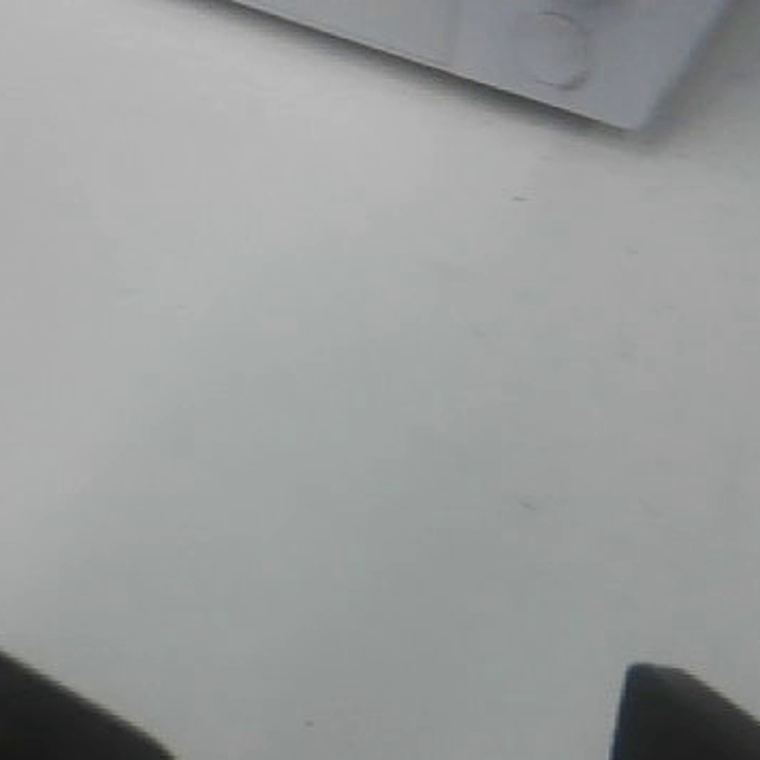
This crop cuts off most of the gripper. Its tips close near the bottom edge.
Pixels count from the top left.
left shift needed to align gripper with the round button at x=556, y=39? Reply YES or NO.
NO
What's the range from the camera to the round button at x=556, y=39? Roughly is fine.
About 46 cm
